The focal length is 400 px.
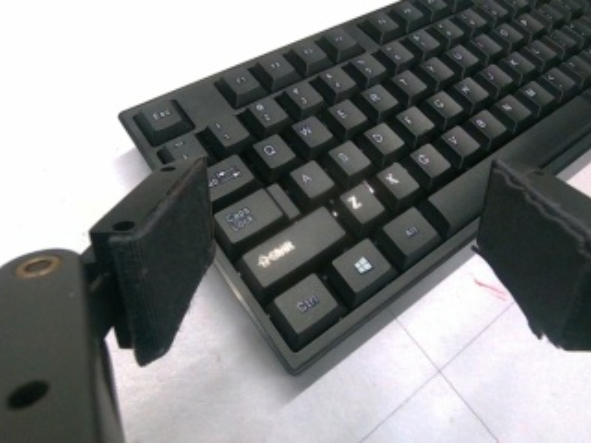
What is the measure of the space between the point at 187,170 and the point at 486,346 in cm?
12.1

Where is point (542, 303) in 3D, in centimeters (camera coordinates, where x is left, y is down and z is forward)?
(-5.2, 1.7, 8.1)

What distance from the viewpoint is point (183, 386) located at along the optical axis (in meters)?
0.13

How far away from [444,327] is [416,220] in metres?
0.04

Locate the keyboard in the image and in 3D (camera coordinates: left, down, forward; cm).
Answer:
[362,155], at (-2.7, -2.6, 16.0)

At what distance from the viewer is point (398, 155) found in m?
0.17

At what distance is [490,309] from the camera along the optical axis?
15.0 centimetres

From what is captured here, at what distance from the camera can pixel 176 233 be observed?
8.9cm

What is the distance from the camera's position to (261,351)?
0.14m

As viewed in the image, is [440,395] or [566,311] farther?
[440,395]

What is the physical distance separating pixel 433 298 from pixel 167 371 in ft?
0.33

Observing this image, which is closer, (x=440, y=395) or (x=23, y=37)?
(x=440, y=395)

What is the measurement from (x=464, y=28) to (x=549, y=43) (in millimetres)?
46

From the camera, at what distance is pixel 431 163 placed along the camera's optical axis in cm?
16.1

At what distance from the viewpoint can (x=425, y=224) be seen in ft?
0.49

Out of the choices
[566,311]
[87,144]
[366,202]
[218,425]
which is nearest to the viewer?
[566,311]

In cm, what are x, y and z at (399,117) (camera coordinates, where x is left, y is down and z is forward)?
(-4.6, -4.5, 17.2)

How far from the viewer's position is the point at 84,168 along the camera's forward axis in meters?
0.17
